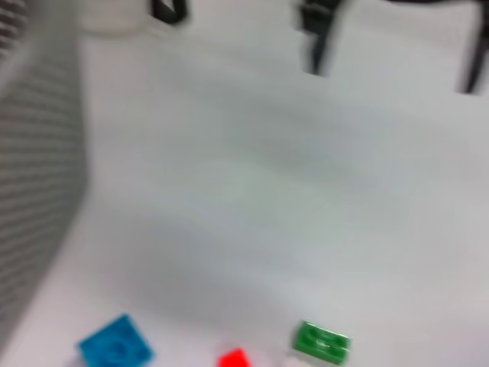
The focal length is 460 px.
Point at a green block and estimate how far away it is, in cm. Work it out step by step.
Position in the image: (316, 342)
Edge pixels: (297, 334), (348, 353)
Size in pixels = √((348 - 297)² + (353 - 334)²) = 54 px
Actual size ≈ 3.2 cm
Depth = focal length · actual size / size in pixels = 460 · 3.2 / 54 = 27.3 cm
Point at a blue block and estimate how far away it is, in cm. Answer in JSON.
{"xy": [118, 345], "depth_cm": 26.4}
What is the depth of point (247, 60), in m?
0.465
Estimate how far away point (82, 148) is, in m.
0.309
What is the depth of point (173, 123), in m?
0.394
